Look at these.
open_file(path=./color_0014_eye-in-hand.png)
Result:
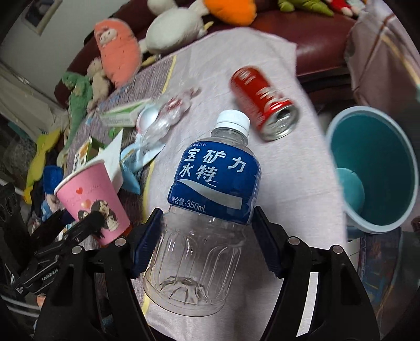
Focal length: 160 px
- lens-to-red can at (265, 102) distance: 148 mm
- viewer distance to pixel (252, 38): 291 mm
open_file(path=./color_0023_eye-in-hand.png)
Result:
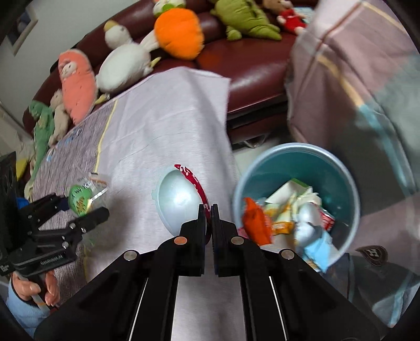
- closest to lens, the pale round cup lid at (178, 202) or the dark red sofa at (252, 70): The pale round cup lid
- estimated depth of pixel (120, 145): 314 mm
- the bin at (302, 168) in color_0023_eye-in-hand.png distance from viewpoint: 308 mm
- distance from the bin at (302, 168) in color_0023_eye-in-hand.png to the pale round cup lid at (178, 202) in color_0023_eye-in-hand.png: 293 mm
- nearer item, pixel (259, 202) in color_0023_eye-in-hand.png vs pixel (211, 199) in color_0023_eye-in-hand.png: Pixel (211, 199) in color_0023_eye-in-hand.png
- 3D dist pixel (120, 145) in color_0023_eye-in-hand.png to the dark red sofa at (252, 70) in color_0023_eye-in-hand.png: 452 mm
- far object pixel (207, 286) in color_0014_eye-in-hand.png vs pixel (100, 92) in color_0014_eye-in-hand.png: Pixel (100, 92) in color_0014_eye-in-hand.png
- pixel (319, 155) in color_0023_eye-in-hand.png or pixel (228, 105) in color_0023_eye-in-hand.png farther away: Pixel (228, 105) in color_0023_eye-in-hand.png
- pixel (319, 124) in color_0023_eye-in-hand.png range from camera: 270 mm
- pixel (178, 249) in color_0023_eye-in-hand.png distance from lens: 72 mm
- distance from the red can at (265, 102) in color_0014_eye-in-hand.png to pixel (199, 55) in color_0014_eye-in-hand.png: 312 mm
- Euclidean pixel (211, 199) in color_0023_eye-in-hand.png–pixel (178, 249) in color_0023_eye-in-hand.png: 138 mm
